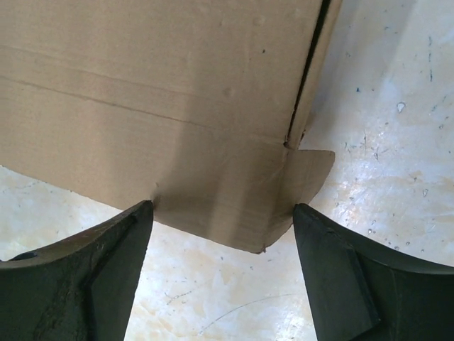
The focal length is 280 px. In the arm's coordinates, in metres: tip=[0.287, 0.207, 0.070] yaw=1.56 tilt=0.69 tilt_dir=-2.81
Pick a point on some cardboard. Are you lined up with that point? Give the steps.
Cardboard: at (171, 102)
Going straight down, the gripper lands at: (220, 210)
Offset right in the picture ≈ -0.021 m
Offset up in the picture ≈ 0.056 m
Picture right, in the arm's axes = (cos(yaw), sin(yaw)) = (cos(1.56), sin(1.56)) = (0.011, 1.000)
Picture up, in the arm's axes = (-sin(yaw), cos(yaw)) = (-1.000, 0.011)
Move = offset right * picture right + offset up * picture up = -0.021 * (0.011, 1.000) + 0.056 * (-1.000, 0.011) = (-0.056, -0.020) m
New position = tip + move = (0.287, 0.207) + (-0.056, -0.020) = (0.231, 0.187) m
Distance to move = sqrt((-0.056)^2 + (-0.020)^2) = 0.059 m
Lined up (within 0.02 m)? 0.059 >= 0.02, so no
